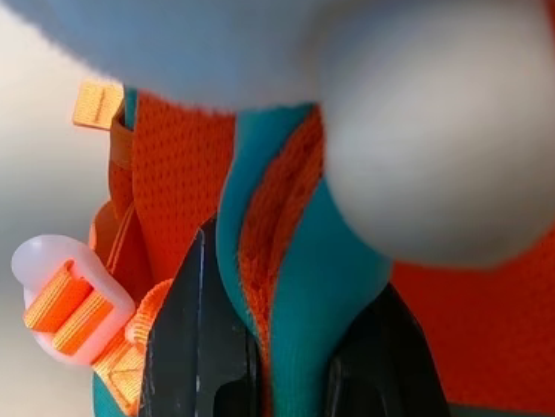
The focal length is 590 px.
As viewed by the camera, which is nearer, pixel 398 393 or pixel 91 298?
pixel 398 393

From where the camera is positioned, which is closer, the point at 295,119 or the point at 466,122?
the point at 466,122

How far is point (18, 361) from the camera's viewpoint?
0.22 meters

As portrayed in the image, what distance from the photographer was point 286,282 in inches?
3.08

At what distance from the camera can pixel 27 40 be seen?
1.242 feet

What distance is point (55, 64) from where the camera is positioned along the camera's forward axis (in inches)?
14.14

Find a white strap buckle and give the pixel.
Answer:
[61,301]

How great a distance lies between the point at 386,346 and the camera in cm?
8.6

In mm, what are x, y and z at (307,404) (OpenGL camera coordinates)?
(4, -28, -84)

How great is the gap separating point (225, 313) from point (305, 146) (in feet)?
0.10

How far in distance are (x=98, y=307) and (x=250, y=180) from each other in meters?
0.09

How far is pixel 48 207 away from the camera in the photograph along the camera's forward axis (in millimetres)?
277

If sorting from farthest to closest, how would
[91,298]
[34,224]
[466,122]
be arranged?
[34,224]
[91,298]
[466,122]

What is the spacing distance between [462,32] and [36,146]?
0.30m

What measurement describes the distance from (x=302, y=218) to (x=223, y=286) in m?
0.03

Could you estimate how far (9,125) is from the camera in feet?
1.04

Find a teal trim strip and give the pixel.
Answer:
(299, 242)

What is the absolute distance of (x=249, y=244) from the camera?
0.08m

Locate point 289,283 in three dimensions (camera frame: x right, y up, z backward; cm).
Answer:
(0.1, -1.0, -7.8)
